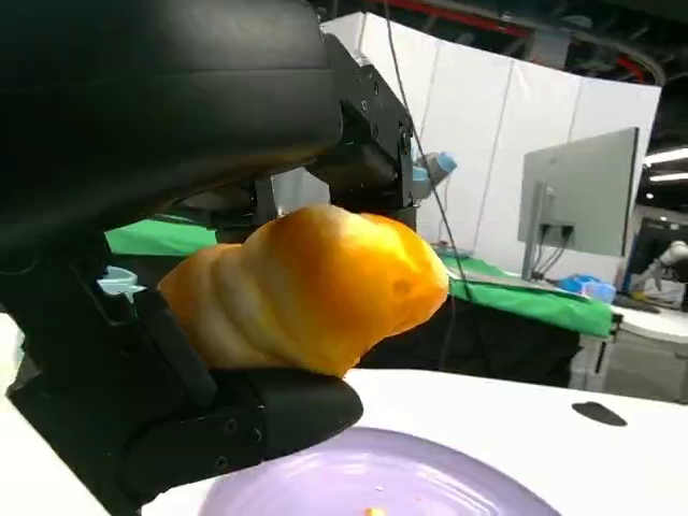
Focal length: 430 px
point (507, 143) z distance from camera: 205.0 cm
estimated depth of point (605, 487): 32.9 cm
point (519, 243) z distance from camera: 207.7 cm
